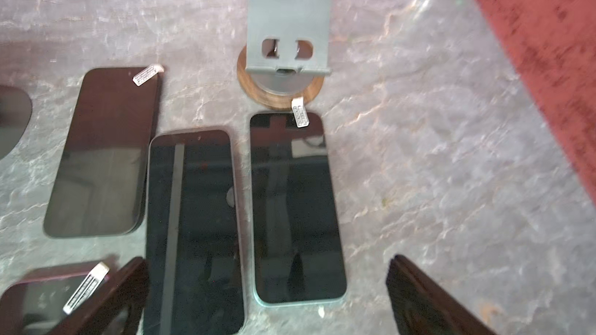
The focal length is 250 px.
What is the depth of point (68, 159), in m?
0.208
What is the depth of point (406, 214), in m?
0.216
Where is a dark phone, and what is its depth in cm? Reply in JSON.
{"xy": [299, 264], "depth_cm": 18.9}
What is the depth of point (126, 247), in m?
0.191
